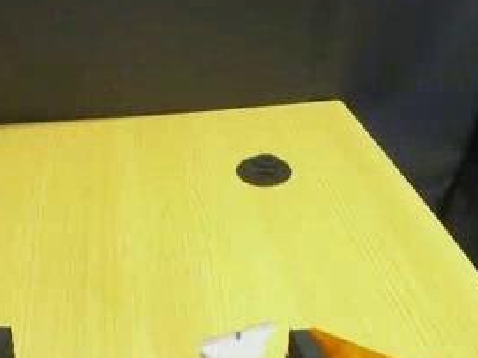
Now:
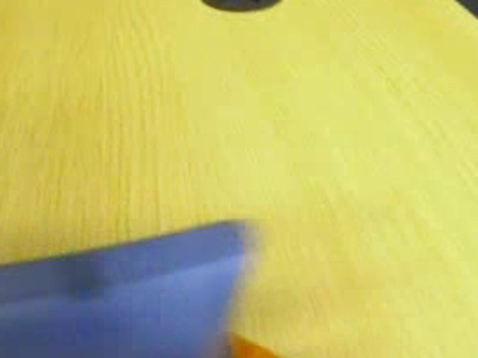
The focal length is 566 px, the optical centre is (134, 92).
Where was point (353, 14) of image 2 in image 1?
[338, 192]
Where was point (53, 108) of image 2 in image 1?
[154, 250]
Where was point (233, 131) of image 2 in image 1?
[260, 268]
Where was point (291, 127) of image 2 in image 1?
[291, 267]
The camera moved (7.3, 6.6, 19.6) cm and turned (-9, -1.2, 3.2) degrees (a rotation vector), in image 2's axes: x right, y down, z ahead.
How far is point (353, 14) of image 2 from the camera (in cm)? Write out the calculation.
Match in image 1: (338, 192)
Lens distortion: too large to triangulate
Depth by eye ≈ 32.7 cm
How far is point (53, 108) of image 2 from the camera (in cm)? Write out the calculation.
Match in image 1: (154, 250)
Lens distortion: too large to triangulate
Depth by eye ≈ 27.6 cm
